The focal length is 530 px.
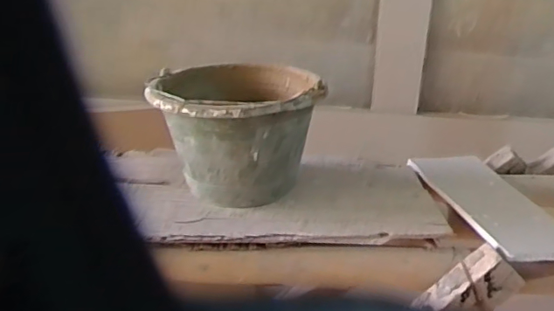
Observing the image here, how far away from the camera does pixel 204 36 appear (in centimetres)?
126.8

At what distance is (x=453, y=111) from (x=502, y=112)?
4.87 inches

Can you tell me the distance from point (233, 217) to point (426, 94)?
746 millimetres

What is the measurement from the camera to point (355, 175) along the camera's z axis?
819 mm

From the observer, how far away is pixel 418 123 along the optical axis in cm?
123.6

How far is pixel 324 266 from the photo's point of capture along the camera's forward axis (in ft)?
2.129

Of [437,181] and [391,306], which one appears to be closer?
[391,306]

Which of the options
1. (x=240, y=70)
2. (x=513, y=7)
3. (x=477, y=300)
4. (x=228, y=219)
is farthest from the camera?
(x=513, y=7)

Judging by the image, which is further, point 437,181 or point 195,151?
point 437,181

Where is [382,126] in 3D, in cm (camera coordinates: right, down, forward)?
(24.7, -6.9, 123.2)

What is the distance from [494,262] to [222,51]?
0.874 metres

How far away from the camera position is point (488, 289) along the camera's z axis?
59.9 centimetres

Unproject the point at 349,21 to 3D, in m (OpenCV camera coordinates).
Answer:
(0.174, -0.320, 1.253)

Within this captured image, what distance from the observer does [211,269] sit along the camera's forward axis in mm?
651

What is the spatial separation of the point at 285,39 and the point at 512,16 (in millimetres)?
529

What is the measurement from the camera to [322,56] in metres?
1.292

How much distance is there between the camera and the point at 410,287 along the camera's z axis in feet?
2.105

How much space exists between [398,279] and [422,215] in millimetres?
94

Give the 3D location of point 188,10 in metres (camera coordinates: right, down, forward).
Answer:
(-0.208, -0.340, 1.235)

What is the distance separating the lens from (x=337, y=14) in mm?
1254

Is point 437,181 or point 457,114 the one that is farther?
point 457,114

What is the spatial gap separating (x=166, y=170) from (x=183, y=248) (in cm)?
20.8

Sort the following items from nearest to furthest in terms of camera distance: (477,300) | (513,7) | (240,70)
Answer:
(477,300), (240,70), (513,7)
